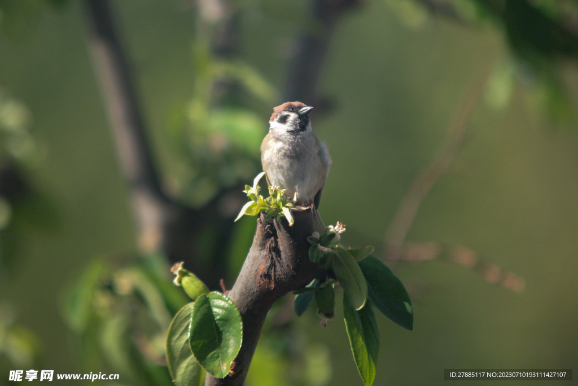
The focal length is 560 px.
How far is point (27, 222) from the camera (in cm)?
96.4
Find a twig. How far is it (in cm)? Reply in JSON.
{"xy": [433, 168], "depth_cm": 77.1}
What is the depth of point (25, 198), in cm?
97.3
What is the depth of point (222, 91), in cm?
99.8
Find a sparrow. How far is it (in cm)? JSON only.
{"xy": [295, 155], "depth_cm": 55.3}
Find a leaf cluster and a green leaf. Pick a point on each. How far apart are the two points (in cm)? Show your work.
Leaf cluster: at (267, 203), depth ≈ 39.8 cm
Green leaf: at (215, 333), depth ≈ 39.4 cm
Offset across the image ≈ 9.8 cm
Depth offset = 39.8 - 39.4 = 0.4 cm
Distance = √(offset across the image² + depth offset²) = √(9.8² + 0.4²) = 9.8 cm
